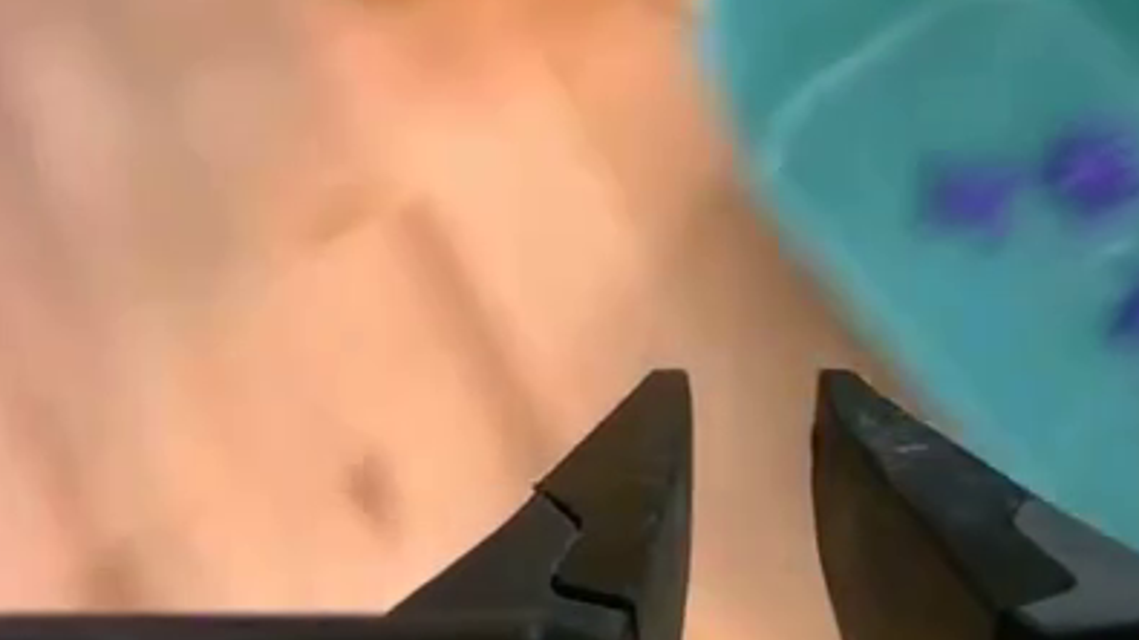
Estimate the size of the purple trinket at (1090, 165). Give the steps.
Physical size ≈ 2.5 cm
Opposite edges: (1073, 130), (1113, 209)
Apparent size = √((1113 − 1073)² + (209 − 130)²) = 89 px
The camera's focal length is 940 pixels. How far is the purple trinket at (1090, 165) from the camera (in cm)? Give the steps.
Depth = focal length × physical size / apparent size = 940 × 2.5 / 89 = 26.4 cm
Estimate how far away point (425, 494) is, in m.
0.240
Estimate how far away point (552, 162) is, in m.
0.269
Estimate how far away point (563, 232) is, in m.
0.262
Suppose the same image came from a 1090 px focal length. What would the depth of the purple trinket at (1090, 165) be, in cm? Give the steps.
Depth = focal length × physical size / apparent size = 1090 × 2.5 / 89 = 30.6 cm
